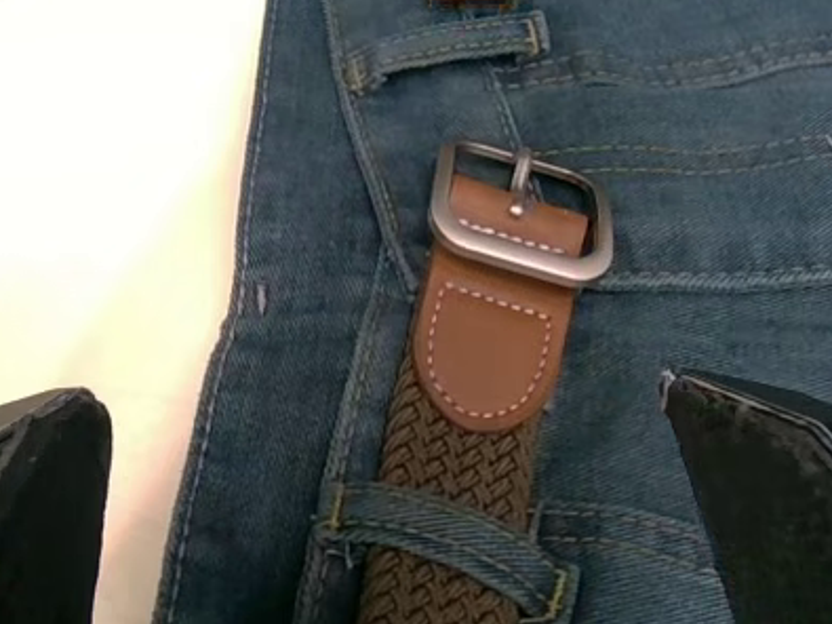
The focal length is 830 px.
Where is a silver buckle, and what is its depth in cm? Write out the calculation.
Position in the image: (487, 247)
Edge pixels: (434, 187), (611, 235)
Apparent size = sqrt((611 - 434)**2 + (235 - 187)**2) = 183 px
Physical size ~ 4.0 cm
Distance from the camera = focal length * physical size / apparent size = 830 * 4.0 / 183 = 18.1 cm
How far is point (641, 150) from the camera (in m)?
0.200
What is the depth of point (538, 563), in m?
0.144
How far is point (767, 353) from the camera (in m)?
0.174
